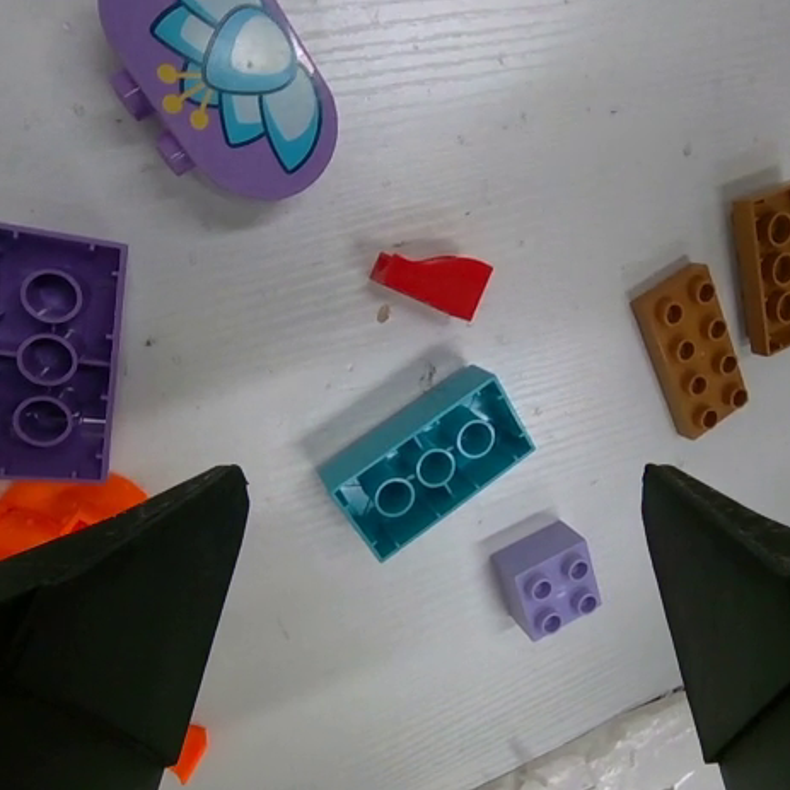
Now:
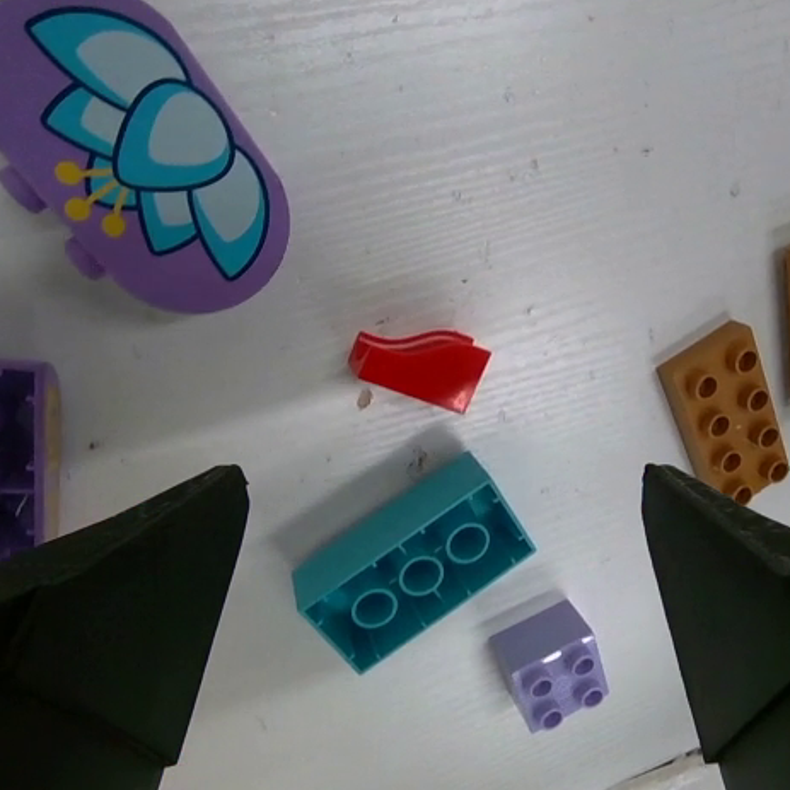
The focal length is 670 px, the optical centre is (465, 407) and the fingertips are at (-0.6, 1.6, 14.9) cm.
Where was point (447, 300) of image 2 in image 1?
[453, 229]
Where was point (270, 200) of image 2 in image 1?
[323, 109]
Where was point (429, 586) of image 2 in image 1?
[441, 478]
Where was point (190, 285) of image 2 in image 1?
[256, 174]
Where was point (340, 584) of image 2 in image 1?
[365, 469]
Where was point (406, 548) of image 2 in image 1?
[422, 441]
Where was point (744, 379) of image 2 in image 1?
[705, 309]
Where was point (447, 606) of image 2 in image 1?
[458, 499]
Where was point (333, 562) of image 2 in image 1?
[356, 456]
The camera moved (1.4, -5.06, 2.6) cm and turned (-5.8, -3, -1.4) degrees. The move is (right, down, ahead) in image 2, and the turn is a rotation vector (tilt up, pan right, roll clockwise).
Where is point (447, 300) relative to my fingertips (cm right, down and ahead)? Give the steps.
In image 1: (453, 229)
Lens distortion: small
With the camera's turn undone = (453, 229) rotated by (5.8, 3, 1.4) degrees = (494, 154)
Shift in y = 154 - 300 = -146 px
Pixels from centre = 154 - 407 = -253 px
Depth = (focal length * move down - pixels from centre * move ahead) / shift = (670 * (-5.06) - (-253) * 2.6) / (-146) = (-3390.2 - (-657.8)) / (-146) = -2732.4 / (-146) = 18.7 cm
Right of the camera = (x - centre x) * depth / focal length = (447 - 465) * 18.7 / 670 = -0.5 cm
Down from the camera = (y - centre y) * depth / focal length = (300 - 407) * 18.7 / 670 = -3.0 cm
Offset = (right, down, depth) - fingertips = (-0.5, -3.0, 18.7) - (-0.6, 1.6, 14.9) = (0.1, -4.6, 3.8) cm
Would closing now pinch that exact spot? no
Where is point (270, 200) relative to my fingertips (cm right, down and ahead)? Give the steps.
In image 1: (323, 109)
Lens distortion: small
With the camera's turn undone = (323, 109) rotated by (5.8, 3, 1.4) degrees = (361, 24)
Shift in y = 24 - 200 = -176 px
Pixels from centre = 24 - 407 = -383 px
Depth = (focal length * move down - pixels from centre * move ahead) / shift = (670 * (-5.06) - (-383) * 2.6) / (-176) = (-3390.2 - (-995.8)) / (-176) = -2394.4 / (-176) = 13.6 cm
Right of the camera = (x - centre x) * depth / focal length = (270 - 465) * 13.6 / 670 = -4.0 cm
Down from the camera = (y - centre y) * depth / focal length = (200 - 407) * 13.6 / 670 = -4.2 cm
Offset = (right, down, depth) - fingertips = (-4.0, -4.2, 13.6) - (-0.6, 1.6, 14.9) = (-3.4, -5.8, -1.3) cm
Would closing now pinch that exact spot? no
